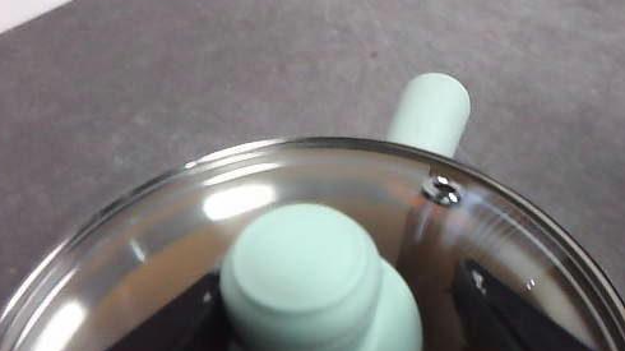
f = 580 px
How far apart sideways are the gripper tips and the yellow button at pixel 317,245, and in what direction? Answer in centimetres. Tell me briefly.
This image doesn't seem to have a yellow button in it.
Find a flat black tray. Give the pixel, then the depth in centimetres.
There isn't a flat black tray in this view.
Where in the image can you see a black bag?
This photo doesn't show any black bag.
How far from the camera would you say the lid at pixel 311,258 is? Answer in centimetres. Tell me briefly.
Depth: 10.6 cm.
